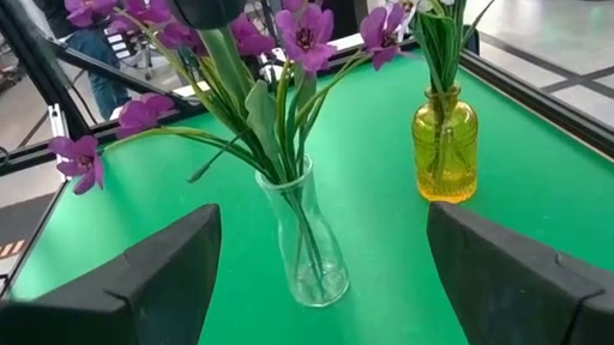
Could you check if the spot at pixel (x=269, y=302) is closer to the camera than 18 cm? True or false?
false
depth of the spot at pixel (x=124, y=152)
Depth: 73.2 cm.
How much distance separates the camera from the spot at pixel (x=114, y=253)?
I'd say 49.7 cm.
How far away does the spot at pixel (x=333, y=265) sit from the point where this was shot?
The depth is 35.3 cm.
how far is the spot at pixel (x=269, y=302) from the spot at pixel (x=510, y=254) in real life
Approximately 33.7 cm.
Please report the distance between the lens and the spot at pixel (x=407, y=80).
I'd estimate 69.3 cm.
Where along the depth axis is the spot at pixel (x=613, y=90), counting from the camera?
It's 218.5 cm away.
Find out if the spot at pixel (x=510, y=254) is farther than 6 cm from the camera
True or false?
true
